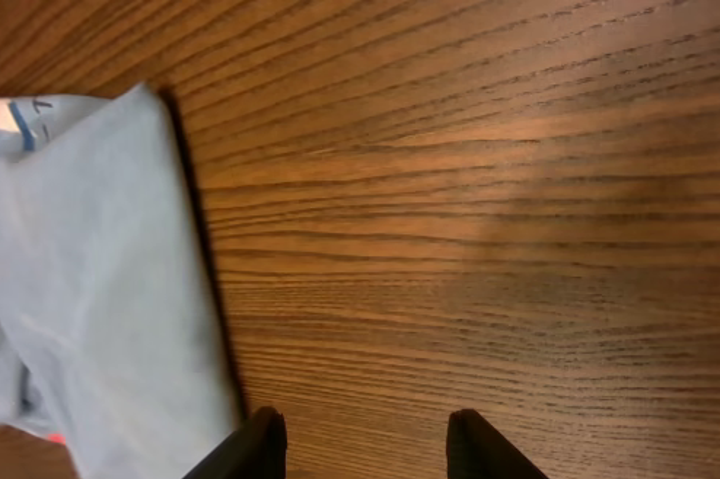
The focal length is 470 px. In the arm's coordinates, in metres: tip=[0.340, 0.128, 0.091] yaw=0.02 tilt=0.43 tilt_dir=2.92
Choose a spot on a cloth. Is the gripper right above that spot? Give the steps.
Cloth: at (63, 344)
Spot straight below the gripper: (472, 276)
Gap right in the image ~ -0.249 m
Gap up in the image ~ -0.082 m
Image right, in the arm's axes = (cos(yaw), sin(yaw)) = (cos(0.02), sin(0.02)) = (1.000, 0.020)
Image up, in the arm's axes = (-sin(yaw), cos(yaw)) = (-0.020, 1.000)
Move = gap right * image right + gap up * image up = -0.249 * (1.000, 0.020) + (-0.082) * (-0.020, 1.000) = (-0.247, -0.087) m
Goal = tip + move = (0.340, 0.128) + (-0.247, -0.087) = (0.093, 0.041) m
Distance to move = sqrt((-0.247)**2 + (-0.087)**2) = 0.262 m
Lined up (within 0.02 m)? 0.262 >= 0.02, so no
